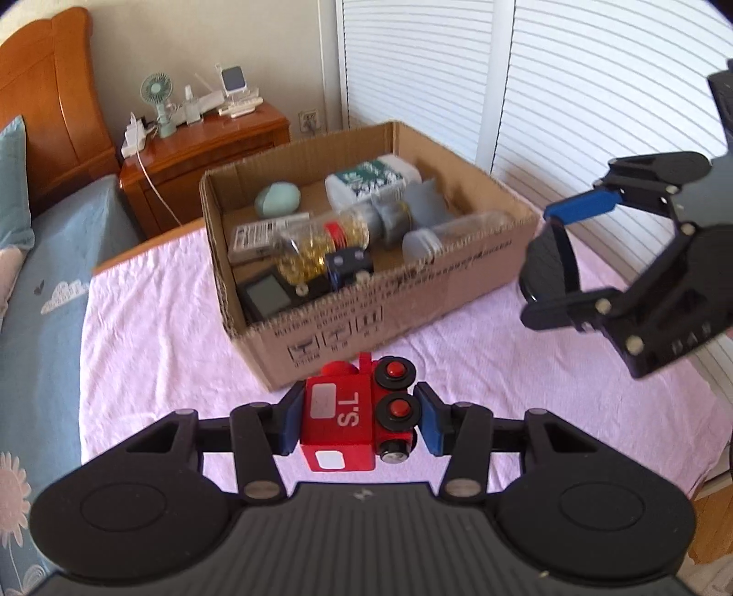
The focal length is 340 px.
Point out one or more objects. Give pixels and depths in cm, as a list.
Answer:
- filled cardboard box (458, 284): 25.3 cm
- pink blanket (151, 330): 28.4 cm
- red toy locomotive (355, 415): 12.7 cm

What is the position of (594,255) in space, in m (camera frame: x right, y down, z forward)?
(0.267, -0.061, 0.325)

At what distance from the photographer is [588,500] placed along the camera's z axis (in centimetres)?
4.8

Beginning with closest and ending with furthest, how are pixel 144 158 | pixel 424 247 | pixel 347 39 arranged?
pixel 424 247
pixel 144 158
pixel 347 39

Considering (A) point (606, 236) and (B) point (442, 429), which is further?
(A) point (606, 236)

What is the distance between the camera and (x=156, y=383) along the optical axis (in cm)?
25.0

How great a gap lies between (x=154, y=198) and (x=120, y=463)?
89.2 centimetres

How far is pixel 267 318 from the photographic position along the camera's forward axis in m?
0.264

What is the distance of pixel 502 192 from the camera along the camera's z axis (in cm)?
27.6

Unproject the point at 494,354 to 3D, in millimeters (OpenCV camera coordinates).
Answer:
(105, 37, 258)

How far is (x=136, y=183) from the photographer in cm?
67.3

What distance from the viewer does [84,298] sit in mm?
440

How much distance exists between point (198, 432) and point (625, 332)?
156 millimetres

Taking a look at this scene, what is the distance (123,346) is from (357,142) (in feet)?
1.151

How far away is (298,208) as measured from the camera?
1.213ft

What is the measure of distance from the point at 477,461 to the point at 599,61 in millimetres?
576

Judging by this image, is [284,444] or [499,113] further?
[499,113]

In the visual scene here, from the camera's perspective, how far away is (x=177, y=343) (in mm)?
275
